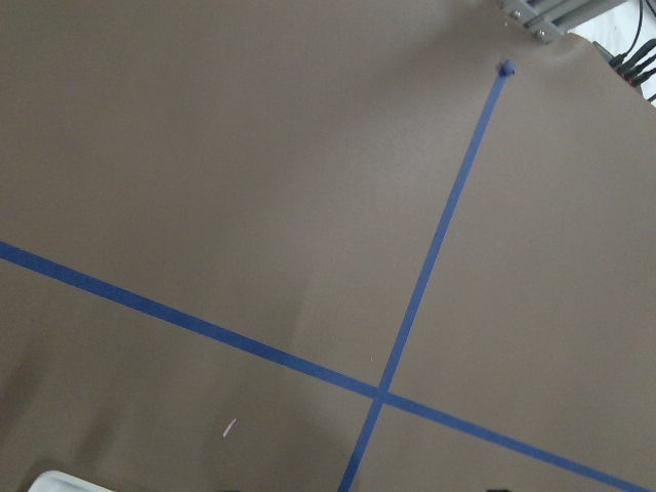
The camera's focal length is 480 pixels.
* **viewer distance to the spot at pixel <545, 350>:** 469 mm.
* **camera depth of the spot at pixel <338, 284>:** 391 mm.
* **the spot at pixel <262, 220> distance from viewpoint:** 368 mm.
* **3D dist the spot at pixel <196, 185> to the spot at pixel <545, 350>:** 363 mm.
